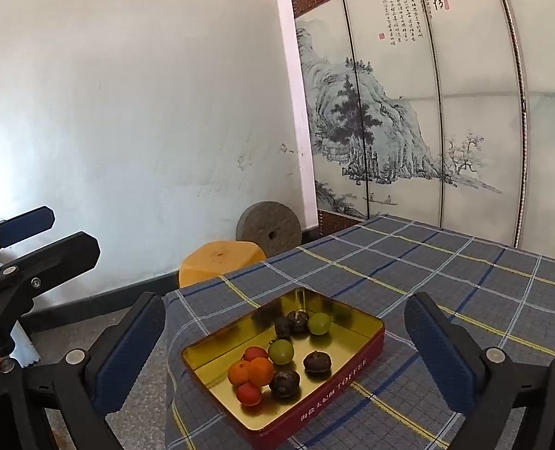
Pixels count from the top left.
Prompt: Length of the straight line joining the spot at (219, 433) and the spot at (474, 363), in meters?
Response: Around 0.324 meters, point to point.

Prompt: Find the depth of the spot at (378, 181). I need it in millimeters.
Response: About 1505 millimeters from the camera.

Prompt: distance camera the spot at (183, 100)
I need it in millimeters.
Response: Somewhere near 1528 millimeters.

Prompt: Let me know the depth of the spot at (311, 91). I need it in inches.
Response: 68.1 inches or so.

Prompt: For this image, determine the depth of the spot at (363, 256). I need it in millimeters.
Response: It's about 645 millimeters away.

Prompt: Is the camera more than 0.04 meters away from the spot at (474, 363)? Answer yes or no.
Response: Yes.

